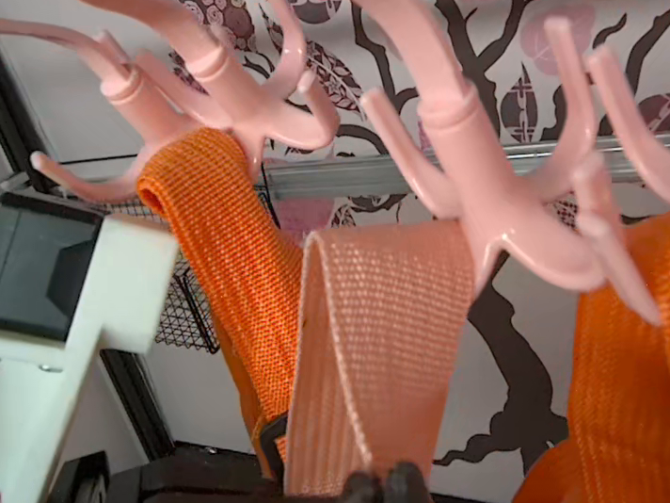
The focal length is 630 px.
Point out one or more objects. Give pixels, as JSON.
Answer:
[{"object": "pink hook", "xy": [491, 210]}]

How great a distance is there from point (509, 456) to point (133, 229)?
70.7cm

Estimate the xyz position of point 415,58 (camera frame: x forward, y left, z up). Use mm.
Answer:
(124, -17, 37)

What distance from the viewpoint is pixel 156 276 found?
0.18 m

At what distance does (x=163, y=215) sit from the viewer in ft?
0.64

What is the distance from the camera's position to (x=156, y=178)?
192 mm

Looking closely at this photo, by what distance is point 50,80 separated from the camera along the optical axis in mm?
796

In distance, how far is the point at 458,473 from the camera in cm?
83.7

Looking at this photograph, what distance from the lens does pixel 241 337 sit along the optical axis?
210 millimetres

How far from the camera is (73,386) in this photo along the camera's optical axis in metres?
0.18

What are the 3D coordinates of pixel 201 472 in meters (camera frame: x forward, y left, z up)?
(0.211, 0.040, -0.061)

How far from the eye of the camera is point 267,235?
0.682 feet

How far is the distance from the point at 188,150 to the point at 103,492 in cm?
10.7
